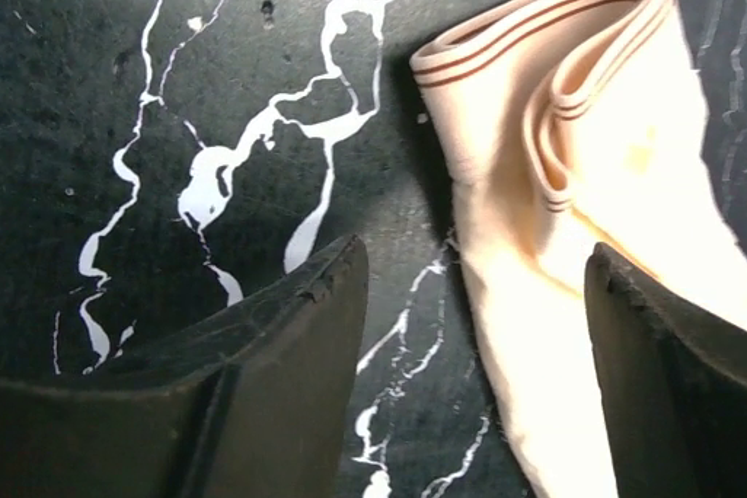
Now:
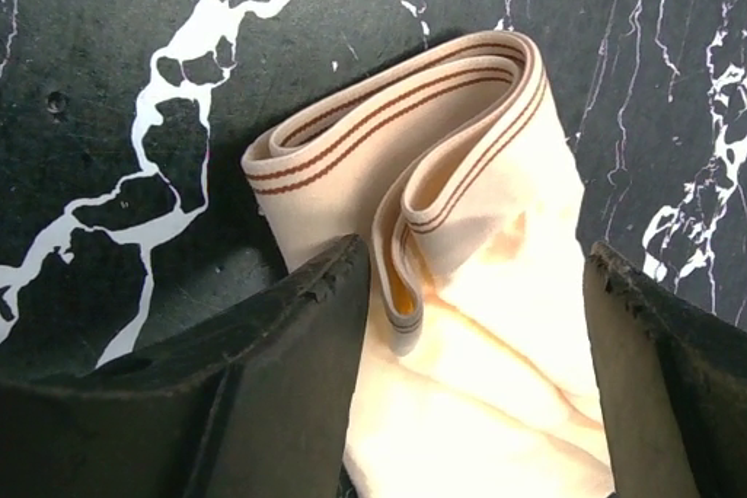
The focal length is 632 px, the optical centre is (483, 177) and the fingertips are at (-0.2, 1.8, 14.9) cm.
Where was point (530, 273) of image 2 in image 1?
[660, 186]
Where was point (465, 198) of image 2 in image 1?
[606, 90]
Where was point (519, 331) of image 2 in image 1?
[650, 246]
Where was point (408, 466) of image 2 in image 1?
[548, 380]
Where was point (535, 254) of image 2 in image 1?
[663, 169]
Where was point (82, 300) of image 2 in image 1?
[278, 185]
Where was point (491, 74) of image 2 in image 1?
out of view
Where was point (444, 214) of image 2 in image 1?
[589, 101]
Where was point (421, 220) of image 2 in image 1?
[569, 104]
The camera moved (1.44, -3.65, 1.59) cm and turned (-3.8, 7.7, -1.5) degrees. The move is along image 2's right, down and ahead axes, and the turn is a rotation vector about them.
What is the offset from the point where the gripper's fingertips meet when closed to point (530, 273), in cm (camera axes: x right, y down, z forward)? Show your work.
Same point in image 1: (660, 186)
Lens distortion: small
Corrected for the turn = (660, 186) rotated by (3.8, -7.7, 1.5) degrees = (572, 148)
Disparity in y = 148 - 273 = -125 px
Pixels from centre = 148 - 177 = -29 px
Depth = (focal length * move down - pixels from centre * move ahead) / disparity = (632 * (-3.65) - (-29) * 1.59) / (-125) = (-2306.8 - (-46.11)) / (-125) = -2260.69 / (-125) = 18.1 cm
Right of the camera = (x - centre x) * depth / focal length = (530 - 483) * 18.1 / 632 = 1.3 cm
Down from the camera = (y - centre y) * depth / focal length = (273 - 177) * 18.1 / 632 = 2.7 cm
Offset = (right, down, depth) - fingertips = (1.3, 2.7, 18.1) - (-0.2, 1.8, 14.9) = (1.5, 0.9, 3.2) cm
Between the fingers? no
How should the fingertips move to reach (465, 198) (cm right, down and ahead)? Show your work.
Same point in image 1: (606, 90)
Lens distortion: small
Corrected for the turn = (606, 90) rotated by (3.8, -7.7, 1.5) degrees = (523, 51)
Disparity in y = 51 - 198 = -147 px
Pixels from centre = 51 - 177 = -126 px
Depth = (focal length * move down - pixels from centre * move ahead) / disparity = (632 * (-3.65) - (-126) * 1.59) / (-147) = (-2306.8 - (-200.34)) / (-147) = -2106.46 / (-147) = 14.3 cm
Right of the camera = (x - centre x) * depth / focal length = (465 - 483) * 14.3 / 632 = -0.4 cm
Down from the camera = (y - centre y) * depth / focal length = (198 - 177) * 14.3 / 632 = 0.5 cm
Offset = (right, down, depth) - fingertips = (-0.4, 0.5, 14.3) - (-0.2, 1.8, 14.9) = (-0.2, -1.3, -0.6) cm
Between the fingers? maybe
